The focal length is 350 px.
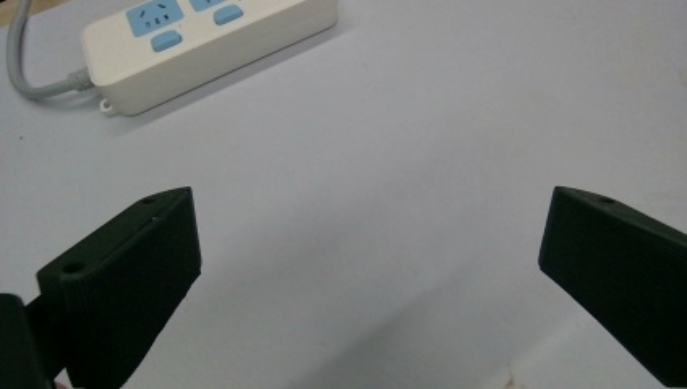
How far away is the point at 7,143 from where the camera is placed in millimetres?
231

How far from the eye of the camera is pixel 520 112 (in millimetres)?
202

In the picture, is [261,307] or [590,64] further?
[590,64]

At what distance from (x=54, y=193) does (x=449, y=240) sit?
227 mm

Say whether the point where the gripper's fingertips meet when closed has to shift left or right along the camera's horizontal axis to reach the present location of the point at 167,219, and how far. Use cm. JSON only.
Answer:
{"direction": "left", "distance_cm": 4.9}

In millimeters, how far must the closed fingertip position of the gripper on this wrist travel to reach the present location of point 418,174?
84

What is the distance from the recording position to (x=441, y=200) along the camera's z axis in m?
0.18

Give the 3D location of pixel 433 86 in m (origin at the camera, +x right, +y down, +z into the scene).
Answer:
(0.055, -0.067, 0.217)

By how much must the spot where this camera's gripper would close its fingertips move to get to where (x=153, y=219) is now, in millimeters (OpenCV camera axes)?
(-50, 3, -37)

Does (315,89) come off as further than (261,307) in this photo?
Yes

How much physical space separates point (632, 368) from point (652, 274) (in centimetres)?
10.5

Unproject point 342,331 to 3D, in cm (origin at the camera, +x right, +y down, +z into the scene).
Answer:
(-0.1, 6.0, 15.5)

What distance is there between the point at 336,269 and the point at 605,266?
0.369ft

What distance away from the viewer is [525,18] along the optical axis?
0.24 metres

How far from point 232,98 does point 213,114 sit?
0.055ft

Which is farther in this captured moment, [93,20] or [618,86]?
[93,20]

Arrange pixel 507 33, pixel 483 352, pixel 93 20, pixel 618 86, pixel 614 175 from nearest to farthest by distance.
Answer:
pixel 483 352 → pixel 614 175 → pixel 618 86 → pixel 507 33 → pixel 93 20

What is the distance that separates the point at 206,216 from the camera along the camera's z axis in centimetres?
18.9

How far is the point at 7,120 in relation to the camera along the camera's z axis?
0.24 metres

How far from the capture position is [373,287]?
163 mm

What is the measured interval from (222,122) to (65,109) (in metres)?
0.12

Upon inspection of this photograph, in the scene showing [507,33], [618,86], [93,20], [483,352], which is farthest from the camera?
[93,20]

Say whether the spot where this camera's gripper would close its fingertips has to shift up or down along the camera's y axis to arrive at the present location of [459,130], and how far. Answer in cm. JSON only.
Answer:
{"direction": "up", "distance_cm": 3.9}

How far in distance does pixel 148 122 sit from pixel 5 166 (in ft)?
0.30

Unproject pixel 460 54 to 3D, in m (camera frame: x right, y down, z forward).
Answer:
(0.076, -0.091, 0.228)

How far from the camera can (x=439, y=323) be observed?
15.2 centimetres

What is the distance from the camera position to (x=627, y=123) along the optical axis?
0.627 ft
